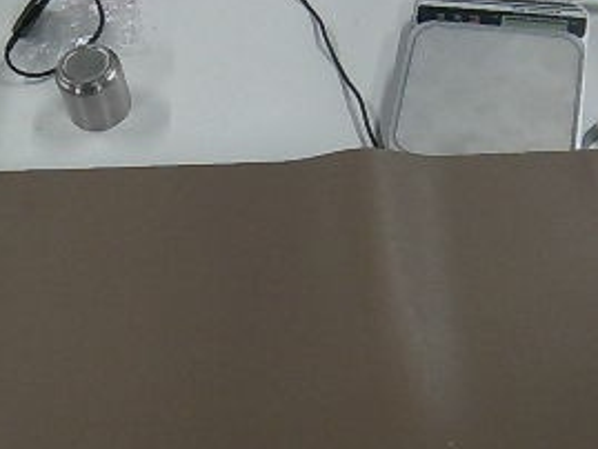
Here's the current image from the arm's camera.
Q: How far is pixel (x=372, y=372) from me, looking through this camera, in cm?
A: Its depth is about 63.5 cm.
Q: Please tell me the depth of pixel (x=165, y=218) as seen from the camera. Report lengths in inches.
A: Depth: 27.9 in.
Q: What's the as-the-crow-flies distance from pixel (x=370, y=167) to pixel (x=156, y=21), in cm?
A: Somewhere around 34.5 cm.
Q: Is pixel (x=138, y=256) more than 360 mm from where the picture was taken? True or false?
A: True
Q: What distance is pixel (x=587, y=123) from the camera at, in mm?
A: Maybe 862 mm.
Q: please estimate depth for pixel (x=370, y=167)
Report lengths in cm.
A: Approximately 71.7 cm.
